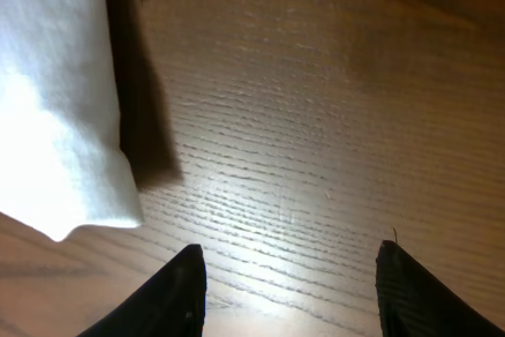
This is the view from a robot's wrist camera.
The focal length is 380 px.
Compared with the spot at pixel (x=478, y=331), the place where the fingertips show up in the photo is higher.
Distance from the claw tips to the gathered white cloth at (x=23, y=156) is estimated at 12 cm.
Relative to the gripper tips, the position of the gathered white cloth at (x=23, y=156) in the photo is higher.
